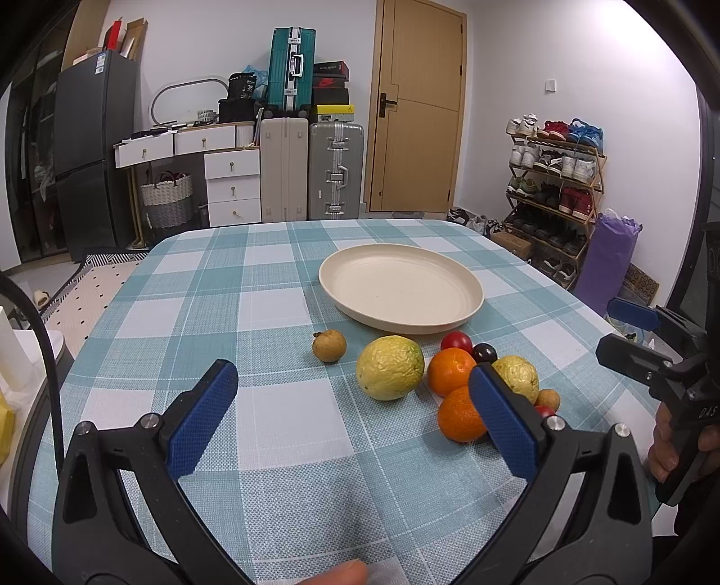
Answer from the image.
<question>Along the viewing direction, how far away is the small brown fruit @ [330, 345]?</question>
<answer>27.6 centimetres</answer>
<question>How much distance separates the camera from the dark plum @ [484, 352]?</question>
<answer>27.5 centimetres</answer>
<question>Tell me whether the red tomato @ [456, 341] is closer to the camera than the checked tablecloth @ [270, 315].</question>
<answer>Yes</answer>
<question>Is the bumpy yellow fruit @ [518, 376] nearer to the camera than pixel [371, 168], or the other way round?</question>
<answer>The bumpy yellow fruit @ [518, 376]</answer>
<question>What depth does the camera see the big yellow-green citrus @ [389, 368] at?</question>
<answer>22.1 centimetres</answer>
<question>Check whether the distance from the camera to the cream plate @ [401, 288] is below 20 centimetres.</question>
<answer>No</answer>
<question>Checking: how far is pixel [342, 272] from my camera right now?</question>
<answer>44.3 centimetres</answer>
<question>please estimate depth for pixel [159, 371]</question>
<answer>24.2 centimetres</answer>
